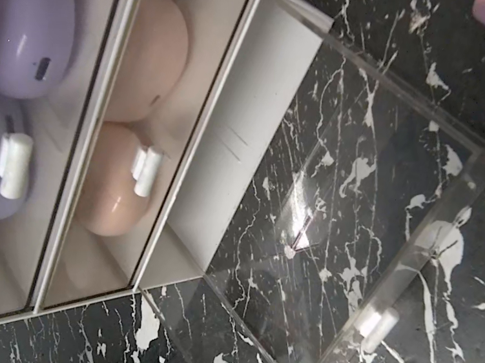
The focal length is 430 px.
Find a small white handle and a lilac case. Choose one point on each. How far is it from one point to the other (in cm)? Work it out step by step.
Small white handle: pixel (17, 144), depth ≈ 13.9 cm
Lilac case: pixel (21, 17), depth ≈ 13.0 cm
Difference across the image ≈ 3.5 cm
Depth difference = 13.9 - 13.0 = 0.9 cm
Straight-line distance = √(difference across the image² + depth difference²) = √(3.5² + 0.9²) = 3.6 cm
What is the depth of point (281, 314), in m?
0.231
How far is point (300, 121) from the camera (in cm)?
21.6
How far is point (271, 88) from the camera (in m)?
0.224
